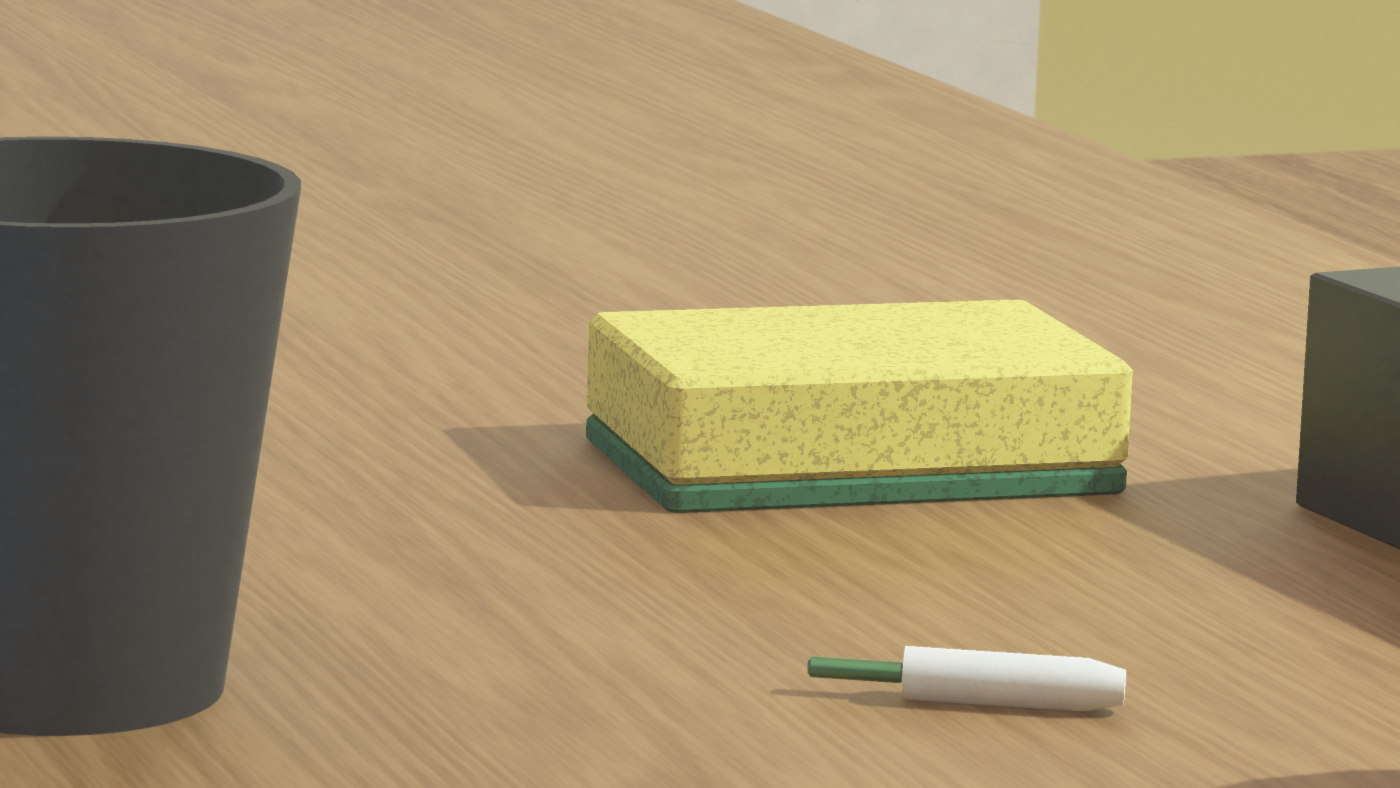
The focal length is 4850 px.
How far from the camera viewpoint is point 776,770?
0.859 metres

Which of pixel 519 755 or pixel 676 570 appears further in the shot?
pixel 676 570

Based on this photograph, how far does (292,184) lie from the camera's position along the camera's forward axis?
87.5cm

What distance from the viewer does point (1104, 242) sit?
1336mm

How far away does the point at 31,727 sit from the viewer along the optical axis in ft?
2.834

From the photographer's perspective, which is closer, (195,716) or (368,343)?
(195,716)

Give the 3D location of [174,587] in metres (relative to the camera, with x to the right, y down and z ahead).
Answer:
(-0.094, 0.034, 0.865)

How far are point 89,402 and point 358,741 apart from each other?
3.13 inches

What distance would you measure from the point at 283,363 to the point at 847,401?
17.9cm

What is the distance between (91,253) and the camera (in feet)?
2.734

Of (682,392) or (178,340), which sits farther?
(682,392)

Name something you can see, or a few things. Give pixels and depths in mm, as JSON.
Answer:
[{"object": "sponge", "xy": [856, 405], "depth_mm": 1038}]

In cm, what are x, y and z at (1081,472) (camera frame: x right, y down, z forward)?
(8.3, 1.7, 105.7)

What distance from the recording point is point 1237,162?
5.704 meters

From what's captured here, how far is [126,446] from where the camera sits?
0.848 m

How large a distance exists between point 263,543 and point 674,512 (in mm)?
92

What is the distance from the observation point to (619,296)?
124.5cm

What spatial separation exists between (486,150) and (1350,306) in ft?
1.508
